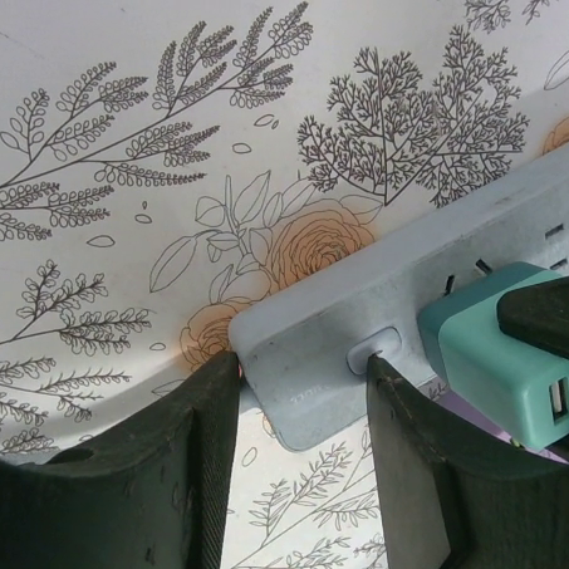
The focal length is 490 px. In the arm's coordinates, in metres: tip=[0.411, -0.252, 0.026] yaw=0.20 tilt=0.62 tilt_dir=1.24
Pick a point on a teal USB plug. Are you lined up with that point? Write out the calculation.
Teal USB plug: pixel (503, 364)
Where the gripper would land if lowered vertically: (300, 364)
Error right in the image ≈ 0.035 m
Error up in the image ≈ 0.015 m
Image right, in the arm's axes = (cos(yaw), sin(yaw)) = (cos(0.20), sin(0.20)) = (0.980, 0.199)
Image up, in the arm's axes = (-sin(yaw), cos(yaw)) = (-0.199, 0.980)
Move = error right × image right + error up × image up = 0.035 × (0.980, 0.199) + 0.015 × (-0.199, 0.980) = (0.031, 0.022) m
Target = tip + move = (0.411, -0.252) + (0.031, 0.022) = (0.442, -0.230) m
Distance to move = √(0.031² + 0.022²) = 0.038 m
Lined up (within 0.02 m)? 0.038 ≥ 0.02, so no
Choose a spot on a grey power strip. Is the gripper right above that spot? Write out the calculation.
Grey power strip: pixel (503, 201)
Where the gripper would land if lowered vertically: (300, 364)
Error right in the image ≈ 0.068 m
Error up in the image ≈ 0.045 m
Image right, in the arm's axes = (cos(yaw), sin(yaw)) = (cos(0.20), sin(0.20)) = (0.980, 0.199)
Image up, in the arm's axes = (-sin(yaw), cos(yaw)) = (-0.199, 0.980)
Move = error right × image right + error up × image up = 0.068 × (0.980, 0.199) + 0.045 × (-0.199, 0.980) = (0.058, 0.058) m
Target = tip + move = (0.411, -0.252) + (0.058, 0.058) = (0.469, -0.194) m
Distance to move = √(0.058² + 0.058²) = 0.082 m
Lined up (within 0.02 m)? 0.082 ≥ 0.02, so no
